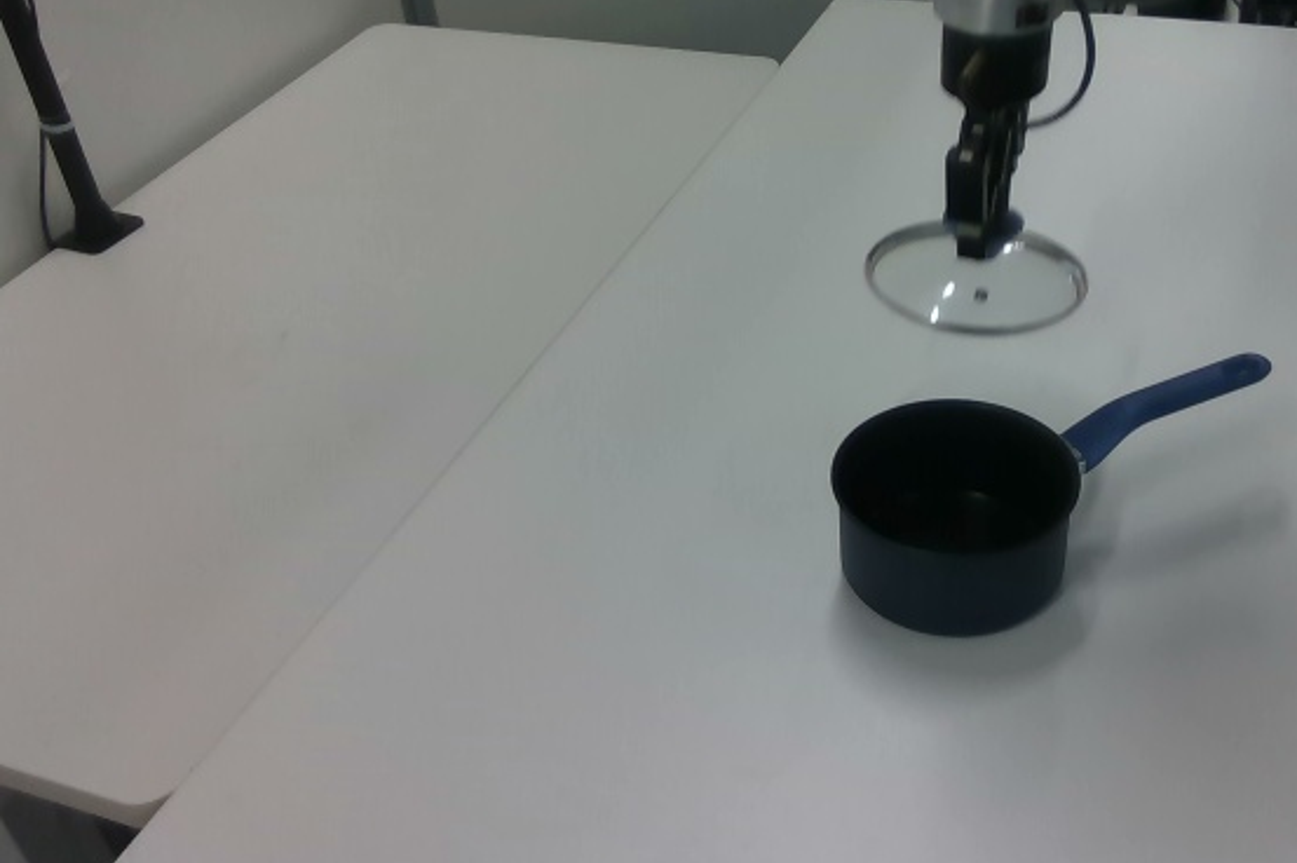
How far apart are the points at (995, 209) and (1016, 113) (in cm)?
9.5
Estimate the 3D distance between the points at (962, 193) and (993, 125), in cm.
5.1
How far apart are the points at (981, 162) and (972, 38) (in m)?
0.085
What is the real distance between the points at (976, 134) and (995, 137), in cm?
1.8
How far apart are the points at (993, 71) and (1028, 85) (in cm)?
2.9
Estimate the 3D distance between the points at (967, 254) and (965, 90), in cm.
12.7
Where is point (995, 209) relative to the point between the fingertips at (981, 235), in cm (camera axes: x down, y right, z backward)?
-2.1, 1.3, -1.5
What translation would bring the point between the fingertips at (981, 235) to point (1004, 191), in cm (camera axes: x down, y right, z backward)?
-3.4, 1.8, -0.3
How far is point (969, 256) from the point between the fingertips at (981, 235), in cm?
4.0
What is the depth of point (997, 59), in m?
0.956
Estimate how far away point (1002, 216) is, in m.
1.098
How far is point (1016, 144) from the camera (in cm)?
104.5
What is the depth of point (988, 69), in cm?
96.2
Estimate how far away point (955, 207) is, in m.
1.011
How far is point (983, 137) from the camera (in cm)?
98.6
